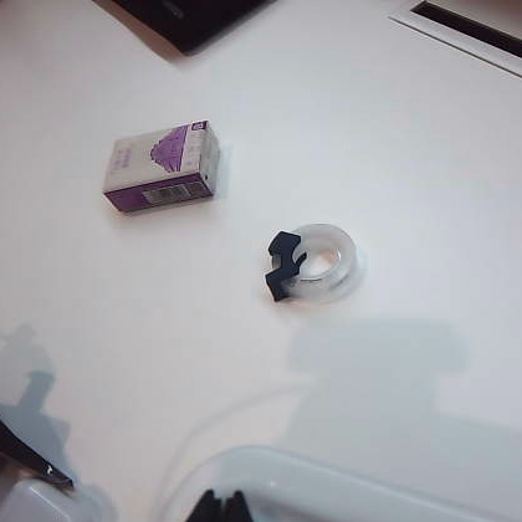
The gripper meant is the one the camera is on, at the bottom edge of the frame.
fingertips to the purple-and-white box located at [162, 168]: 328 mm.
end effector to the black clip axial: 223 mm.
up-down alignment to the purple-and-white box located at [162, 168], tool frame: Down 47 mm.
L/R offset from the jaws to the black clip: Right 7 mm.
